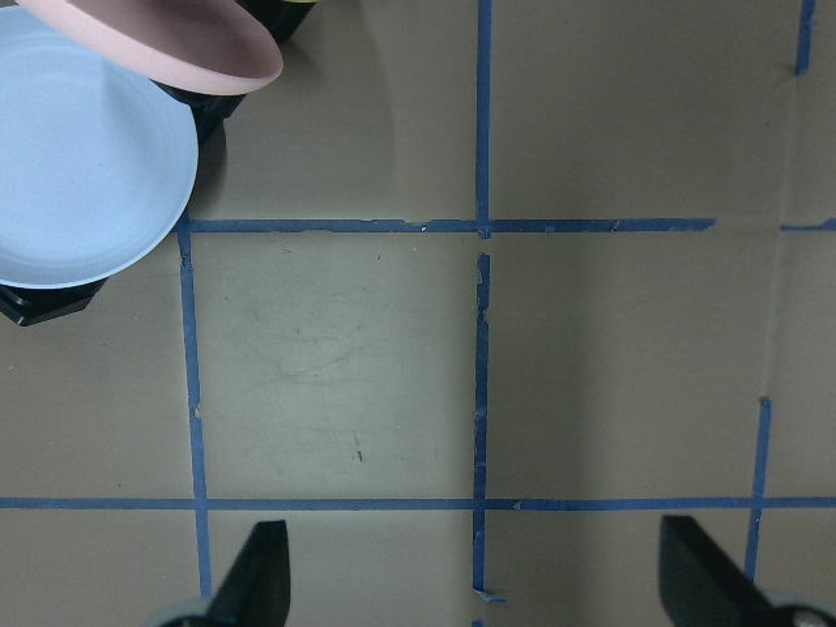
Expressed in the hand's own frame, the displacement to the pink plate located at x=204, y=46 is one hundred forty-nine millimetres to the left, one hundred ninety-nine millimetres up and two hundred thirty-seven millimetres forward.
